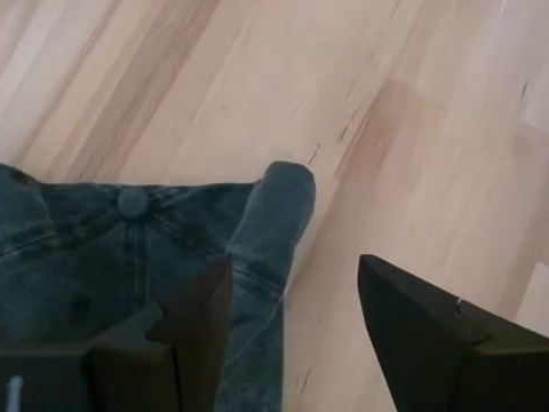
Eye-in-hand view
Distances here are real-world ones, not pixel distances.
From the spot at pixel x=239, y=346 to the spot at pixel x=254, y=147 it is 11.2cm.
Between the spot at pixel x=152, y=41 and the spot at pixel x=106, y=282, the lens is nearest to the spot at pixel x=106, y=282.
In terms of distance to the camera, between the spot at pixel x=239, y=346 and the spot at pixel x=200, y=168 the larger belongs to the spot at pixel x=200, y=168.
Of the spot at pixel x=254, y=147 and the spot at pixel x=56, y=268, nearest the camera position is the spot at pixel x=56, y=268.
The spot at pixel x=466, y=151 sits 23.9cm from the camera.
Between the spot at pixel x=466, y=151 and the spot at pixel x=106, y=282, the distance is 22.6cm.
